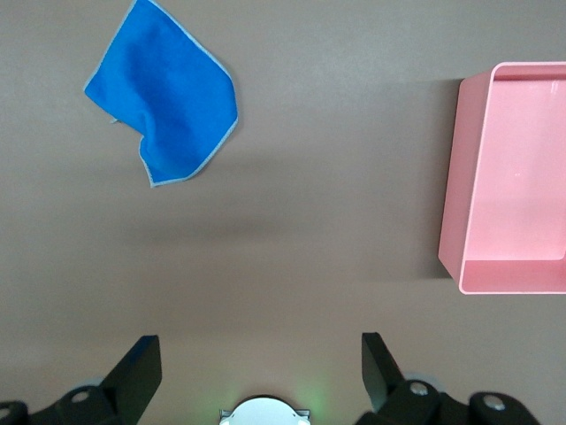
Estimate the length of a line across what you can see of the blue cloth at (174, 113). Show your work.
Real size ~ 21.8 cm
Endpoints: (107, 49), (215, 153)
Apparent size = sqrt((215 - 107)**2 + (153 - 49)**2) = 150 px
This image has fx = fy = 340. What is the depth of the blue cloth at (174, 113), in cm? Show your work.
Depth = focal length * real size / apparent size = 340 * 21.8 / 150 = 49.4 cm
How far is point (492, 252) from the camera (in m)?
0.596
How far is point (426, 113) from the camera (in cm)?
53.4
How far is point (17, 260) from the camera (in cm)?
61.8
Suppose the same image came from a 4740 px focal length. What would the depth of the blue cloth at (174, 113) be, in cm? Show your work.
Depth = focal length * real size / apparent size = 4740 * 21.8 / 150 = 688.9 cm
